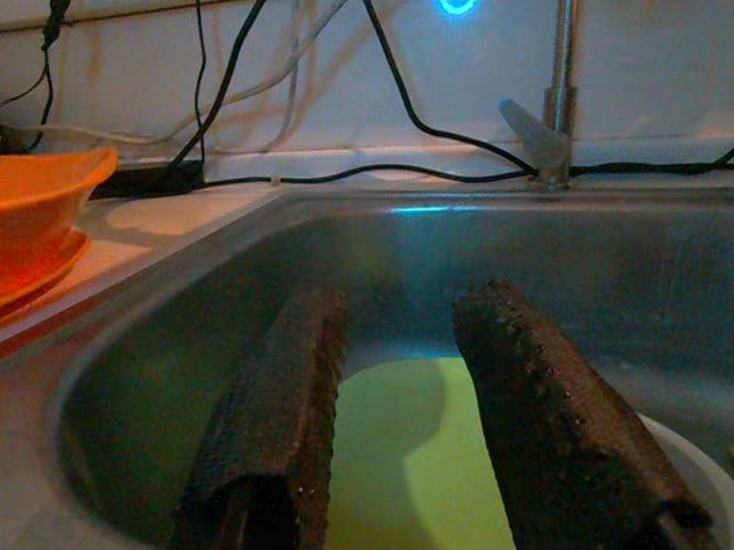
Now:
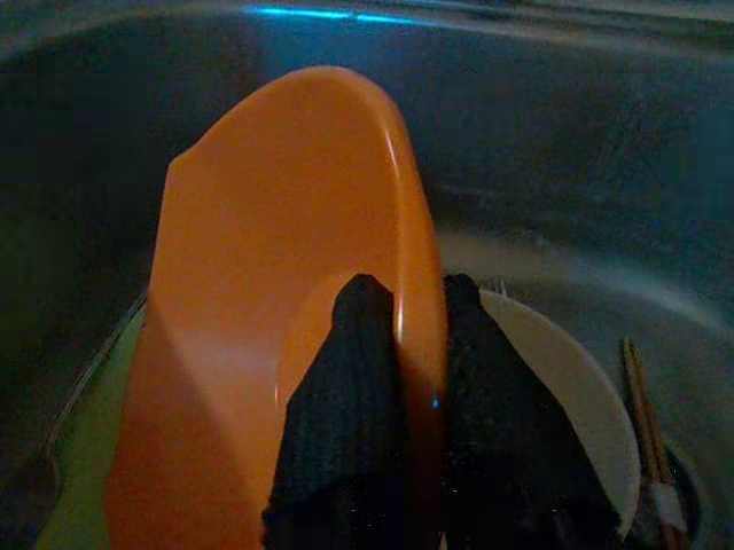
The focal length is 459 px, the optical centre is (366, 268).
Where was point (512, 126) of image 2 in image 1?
[581, 272]
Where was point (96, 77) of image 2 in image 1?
[289, 259]
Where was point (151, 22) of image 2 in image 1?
[322, 225]
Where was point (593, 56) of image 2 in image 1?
[633, 218]
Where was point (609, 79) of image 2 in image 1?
[650, 231]
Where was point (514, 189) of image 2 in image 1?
[593, 321]
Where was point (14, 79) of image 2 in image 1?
[250, 262]
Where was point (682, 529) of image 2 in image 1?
out of view
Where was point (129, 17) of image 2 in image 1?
[308, 223]
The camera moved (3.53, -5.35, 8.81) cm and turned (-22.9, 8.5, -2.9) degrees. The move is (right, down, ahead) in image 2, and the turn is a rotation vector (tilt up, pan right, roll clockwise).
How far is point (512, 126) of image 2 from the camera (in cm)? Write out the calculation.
In image 1: (581, 272)
Lens distortion: small
Corrected for the turn = (581, 272) rotated by (22.9, -8.5, 2.9) degrees = (519, 94)
Disparity in y = 94 - 126 = -32 px
Pixels from centre = 94 - 268 = -174 px
Depth = (focal length * move down - pixels from centre * move ahead) / disparity = (459 * (-5.35) - (-174) * 8.81) / (-32) = (-2455.65 - (-1532.94)) / (-32) = -922.71 / (-32) = 28.8 cm
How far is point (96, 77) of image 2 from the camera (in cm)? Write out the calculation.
In image 1: (289, 259)
Lens distortion: small
Corrected for the turn = (289, 259) rotated by (22.9, -8.5, 2.9) degrees = (210, 52)
Disparity in x = 210 - 96 = 114 px
Pixels from centre = 210 - 366 = -156 px
Depth = (focal length * move right - pixels from centre * move ahead) / disparity = (459 * 3.53 - (-156) * 8.81) / 114 = (1620.27 - (-1374.36)) / 114 = 2994.63 / 114 = 26.3 cm
